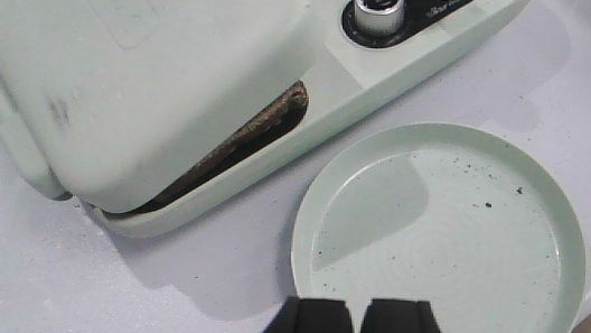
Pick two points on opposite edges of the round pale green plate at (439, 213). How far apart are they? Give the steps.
Real size ≈ 18.4 cm
Edges: (319, 174), (577, 311)
Apparent size = √((577 - 319)² + (311 - 174)²) = 292 px
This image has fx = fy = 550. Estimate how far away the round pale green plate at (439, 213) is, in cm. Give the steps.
Distance from the camera = focal length × real size / apparent size = 550 × 18.4 / 292 = 34.7 cm
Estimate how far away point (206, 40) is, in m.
0.29
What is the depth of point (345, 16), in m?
0.38
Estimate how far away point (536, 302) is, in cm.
34.8
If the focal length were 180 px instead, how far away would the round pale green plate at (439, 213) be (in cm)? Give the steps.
Distance from the camera = focal length × real size / apparent size = 180 × 18.4 / 292 = 11.3 cm
